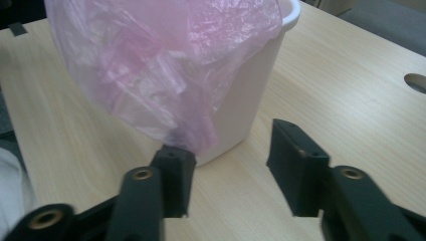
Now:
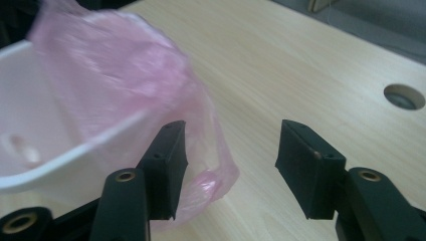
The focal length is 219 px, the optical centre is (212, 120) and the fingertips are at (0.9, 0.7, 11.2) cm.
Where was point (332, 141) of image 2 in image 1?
[363, 112]
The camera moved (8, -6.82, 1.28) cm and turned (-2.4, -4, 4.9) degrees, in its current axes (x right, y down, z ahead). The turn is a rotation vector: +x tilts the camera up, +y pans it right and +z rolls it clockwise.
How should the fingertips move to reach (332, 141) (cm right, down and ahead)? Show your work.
Same point in image 1: (363, 112)
Lens distortion: small
With the camera's turn undone = (363, 112) rotated by (2.4, 4, -4.9) degrees = (386, 88)
Shift in x = 386 − 332 = 54 px
Pixels from centre = 386 − 212 = 174 px
Depth = (focal length × move right − pixels from centre × move ahead) / shift = (219 × 8 − 174 × 1.28) / 54 = (1752 − 222.72) / 54 = 1529.28 / 54 = 28.3 cm
Right of the camera = (x − centre x) × depth / focal length = (332 − 212) × 28.3 / 219 = 15.5 cm
Down from the camera = (y − centre y) × depth / focal length = (141 − 120) × 28.3 / 219 = 2.7 cm
From the fingertips = (right, down, depth) − fingertips = (15.5, 2.7, 28.3) − (0.9, 0.7, 11.2) = (14.6, 2.0, 17.1) cm
If I closed now, would that point be between the fingertips? no
